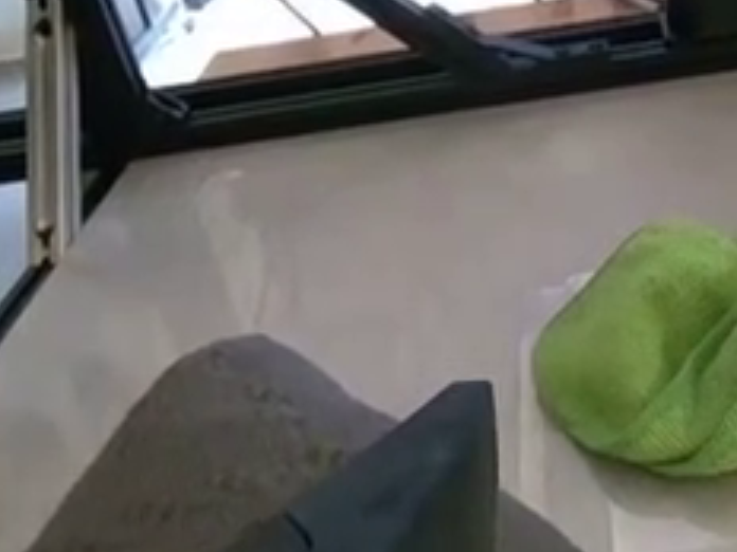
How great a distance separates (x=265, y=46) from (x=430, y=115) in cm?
12.5

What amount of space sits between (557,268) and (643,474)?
139 mm

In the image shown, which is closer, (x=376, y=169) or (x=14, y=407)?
(x=14, y=407)

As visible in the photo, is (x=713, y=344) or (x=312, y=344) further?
(x=312, y=344)

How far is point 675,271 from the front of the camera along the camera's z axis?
34.9 centimetres

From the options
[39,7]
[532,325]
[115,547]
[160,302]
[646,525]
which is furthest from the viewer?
[39,7]

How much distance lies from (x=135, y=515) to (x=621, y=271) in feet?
0.610

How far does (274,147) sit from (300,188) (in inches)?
2.78

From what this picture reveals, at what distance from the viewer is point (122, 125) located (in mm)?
649

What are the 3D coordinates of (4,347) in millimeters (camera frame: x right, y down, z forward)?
(-163, 32, 517)

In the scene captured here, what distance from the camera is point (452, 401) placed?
9.9cm

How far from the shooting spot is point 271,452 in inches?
11.08

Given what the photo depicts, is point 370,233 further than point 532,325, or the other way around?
point 370,233

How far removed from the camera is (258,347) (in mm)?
317

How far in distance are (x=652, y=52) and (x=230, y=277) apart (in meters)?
0.275

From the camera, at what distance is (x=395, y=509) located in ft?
0.249

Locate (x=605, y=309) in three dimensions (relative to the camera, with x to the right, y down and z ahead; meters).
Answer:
(0.084, 0.012, 0.359)

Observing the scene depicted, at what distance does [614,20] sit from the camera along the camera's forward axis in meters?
0.634

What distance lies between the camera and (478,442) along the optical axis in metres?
0.090

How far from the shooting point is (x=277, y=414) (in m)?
0.293

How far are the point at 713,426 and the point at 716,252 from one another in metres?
0.068

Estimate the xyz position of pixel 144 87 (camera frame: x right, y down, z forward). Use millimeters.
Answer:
(-128, -112, 643)

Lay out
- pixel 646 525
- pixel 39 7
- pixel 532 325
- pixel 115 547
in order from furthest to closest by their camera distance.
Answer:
pixel 39 7 → pixel 532 325 → pixel 646 525 → pixel 115 547
